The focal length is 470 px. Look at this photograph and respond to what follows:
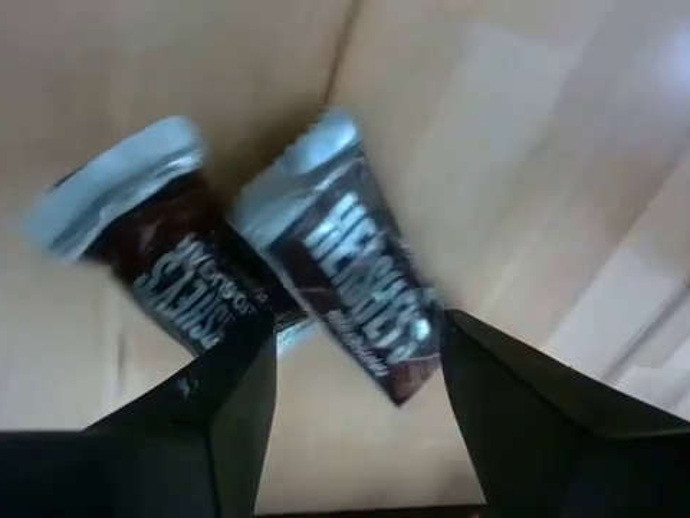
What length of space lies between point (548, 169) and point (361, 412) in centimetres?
10.0

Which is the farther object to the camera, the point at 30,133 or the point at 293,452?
the point at 293,452

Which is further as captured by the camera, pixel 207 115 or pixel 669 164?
pixel 669 164

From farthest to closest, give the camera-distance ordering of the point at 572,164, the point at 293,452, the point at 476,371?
the point at 293,452, the point at 572,164, the point at 476,371

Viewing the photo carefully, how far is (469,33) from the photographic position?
9.5 cm

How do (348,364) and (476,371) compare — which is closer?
(476,371)

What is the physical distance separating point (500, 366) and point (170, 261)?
0.213ft

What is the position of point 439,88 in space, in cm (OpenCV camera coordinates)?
(2.0, -3.6, 10.1)

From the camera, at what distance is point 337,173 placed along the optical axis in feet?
0.296

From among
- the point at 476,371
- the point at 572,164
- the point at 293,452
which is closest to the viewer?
the point at 476,371

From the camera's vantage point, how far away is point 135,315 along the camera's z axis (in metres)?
0.121

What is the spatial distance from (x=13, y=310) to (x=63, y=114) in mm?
55

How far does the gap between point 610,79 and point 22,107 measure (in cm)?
12.4

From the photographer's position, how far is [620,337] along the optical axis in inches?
6.59

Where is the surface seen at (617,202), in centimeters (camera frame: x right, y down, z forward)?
(7.4, -1.5, 13.0)

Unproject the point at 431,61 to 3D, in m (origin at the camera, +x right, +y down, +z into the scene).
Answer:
(0.018, -0.041, 0.097)

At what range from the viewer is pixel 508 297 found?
144mm

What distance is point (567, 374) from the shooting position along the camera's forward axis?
0.257 feet

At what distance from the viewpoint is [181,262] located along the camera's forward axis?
0.301 ft

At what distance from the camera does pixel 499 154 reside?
0.113m

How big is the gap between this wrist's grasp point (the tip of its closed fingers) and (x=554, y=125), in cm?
6.5

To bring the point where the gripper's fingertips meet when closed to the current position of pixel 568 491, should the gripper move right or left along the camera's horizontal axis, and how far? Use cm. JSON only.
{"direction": "right", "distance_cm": 2.5}

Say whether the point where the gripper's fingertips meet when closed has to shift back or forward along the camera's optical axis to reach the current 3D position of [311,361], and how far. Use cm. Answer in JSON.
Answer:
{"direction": "forward", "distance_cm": 3.5}

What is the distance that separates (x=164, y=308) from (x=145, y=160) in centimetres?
3.0

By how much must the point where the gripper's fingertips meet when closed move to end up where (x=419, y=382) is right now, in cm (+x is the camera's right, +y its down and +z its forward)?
(1.5, 1.7, 2.6)

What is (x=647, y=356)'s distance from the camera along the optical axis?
17.7 cm

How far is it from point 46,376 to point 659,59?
0.570 feet
